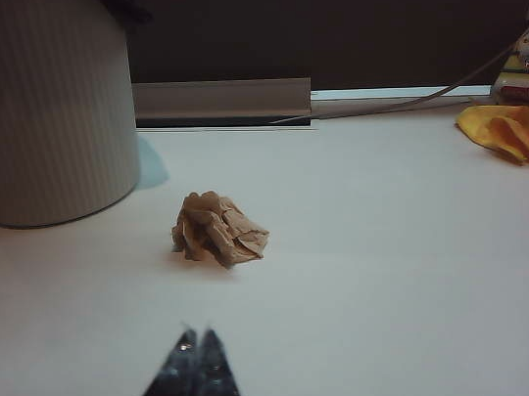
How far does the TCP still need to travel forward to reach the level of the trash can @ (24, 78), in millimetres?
Looks like 322 millimetres.
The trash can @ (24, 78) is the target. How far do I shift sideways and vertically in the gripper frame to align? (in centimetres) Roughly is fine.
The in-plane displacement from the gripper axis to the trash can @ (24, 78) amounts to 19 centimetres left and 6 centimetres down.
